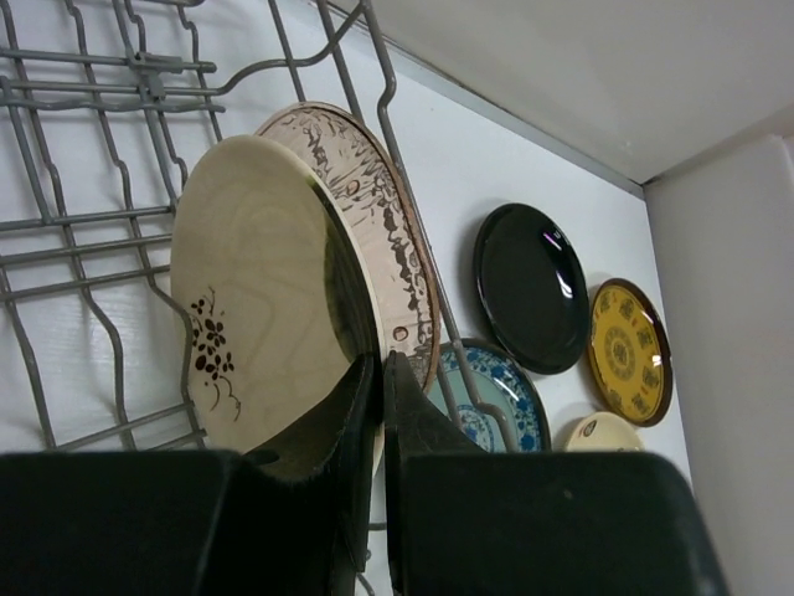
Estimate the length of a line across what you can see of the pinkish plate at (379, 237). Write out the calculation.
Actual size ≈ 10.5 cm
Edge pixels: (297, 103), (440, 342)
Size in the image = √((440 - 297)² + (342 - 103)²) = 279 px
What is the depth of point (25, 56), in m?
0.23
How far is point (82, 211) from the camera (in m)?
0.23
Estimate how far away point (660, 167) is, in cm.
62.0
